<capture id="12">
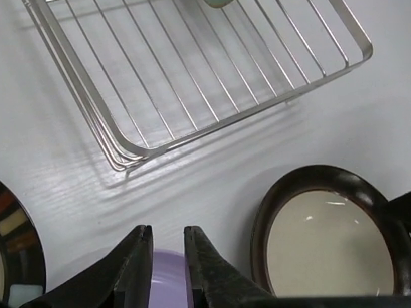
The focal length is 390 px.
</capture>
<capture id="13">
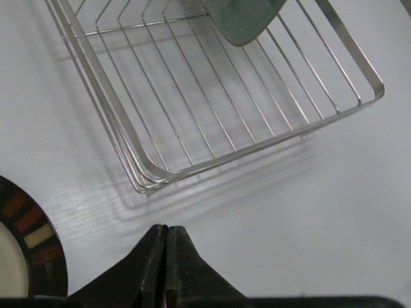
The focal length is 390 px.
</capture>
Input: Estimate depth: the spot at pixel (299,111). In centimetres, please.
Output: approx. 55.0 cm
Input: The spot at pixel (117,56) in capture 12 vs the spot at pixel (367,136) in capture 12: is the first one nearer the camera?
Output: yes
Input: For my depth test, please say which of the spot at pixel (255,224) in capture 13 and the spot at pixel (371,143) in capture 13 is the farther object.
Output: the spot at pixel (371,143) in capture 13
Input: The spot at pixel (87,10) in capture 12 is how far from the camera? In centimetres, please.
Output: approx. 44.5 cm
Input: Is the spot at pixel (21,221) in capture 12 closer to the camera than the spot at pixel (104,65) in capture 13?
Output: yes
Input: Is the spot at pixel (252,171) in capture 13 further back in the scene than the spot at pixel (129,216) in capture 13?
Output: yes
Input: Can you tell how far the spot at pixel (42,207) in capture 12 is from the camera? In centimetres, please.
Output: approx. 34.3 cm
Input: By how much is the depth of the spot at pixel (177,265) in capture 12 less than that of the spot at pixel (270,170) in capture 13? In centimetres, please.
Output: 13.3 cm
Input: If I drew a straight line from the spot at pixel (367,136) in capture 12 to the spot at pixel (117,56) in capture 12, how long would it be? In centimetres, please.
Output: approx. 34.4 cm
